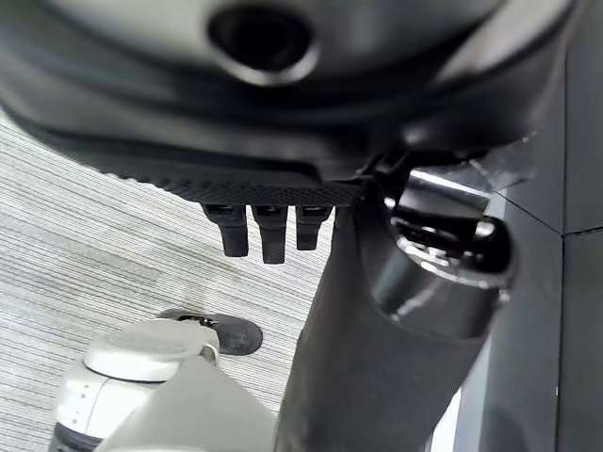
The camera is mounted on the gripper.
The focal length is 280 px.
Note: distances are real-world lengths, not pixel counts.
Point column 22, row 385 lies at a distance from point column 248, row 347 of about 34.3 cm.
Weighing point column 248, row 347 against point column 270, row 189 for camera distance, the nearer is point column 270, row 189.
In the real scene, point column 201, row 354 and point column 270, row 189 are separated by 25.6 cm, point to point.
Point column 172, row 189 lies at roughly 8.0 cm from the camera.
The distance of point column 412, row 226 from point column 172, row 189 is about 6.5 cm.
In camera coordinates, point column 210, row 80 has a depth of 4.7 cm.
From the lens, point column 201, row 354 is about 27.9 cm away.
